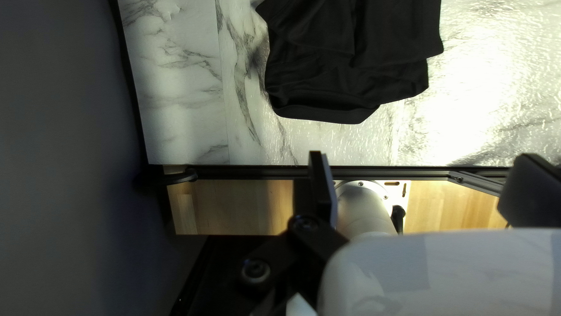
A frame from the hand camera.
What distance separates the spot at pixel (172, 208) from the camera?
Answer:
about 25.8 inches
What distance separates the spot at pixel (149, 157) from the camera?
Answer:
about 23.8 inches
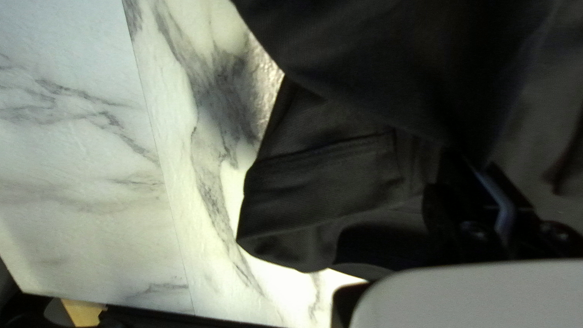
What distance separates the spot at pixel (220, 236) from the camera?
Answer:
about 10.6 inches
What distance separates the spot at pixel (141, 205) from the camera?
Answer:
about 10.4 inches
